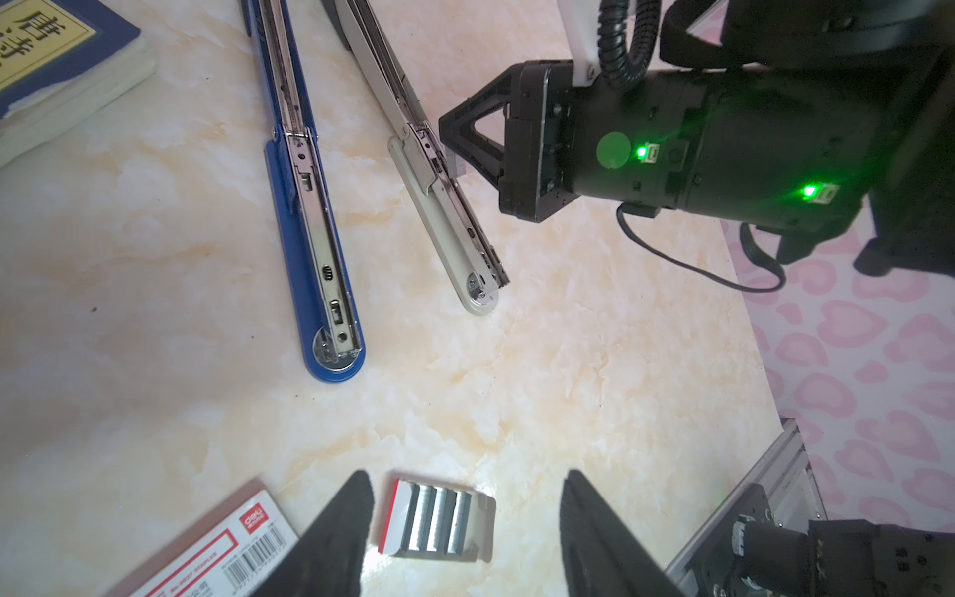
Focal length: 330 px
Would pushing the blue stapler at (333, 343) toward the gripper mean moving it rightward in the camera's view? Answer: yes
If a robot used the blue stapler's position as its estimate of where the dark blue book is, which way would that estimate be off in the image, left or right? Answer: right
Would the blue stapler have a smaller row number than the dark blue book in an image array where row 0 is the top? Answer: no
